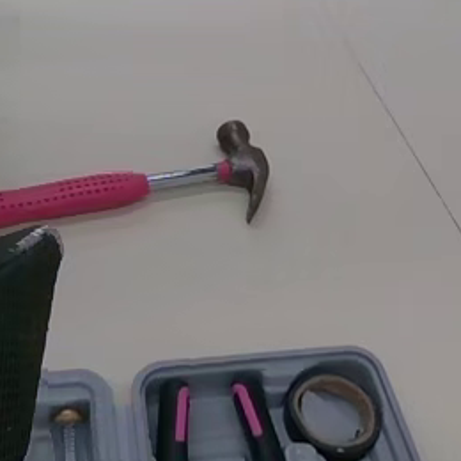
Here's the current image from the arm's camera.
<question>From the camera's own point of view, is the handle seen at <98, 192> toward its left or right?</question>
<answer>left</answer>
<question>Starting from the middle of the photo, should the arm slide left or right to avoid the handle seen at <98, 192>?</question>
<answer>right</answer>
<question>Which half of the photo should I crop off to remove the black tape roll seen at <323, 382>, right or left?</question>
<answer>right</answer>
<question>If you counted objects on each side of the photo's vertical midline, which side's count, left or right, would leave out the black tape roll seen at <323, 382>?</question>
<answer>left</answer>
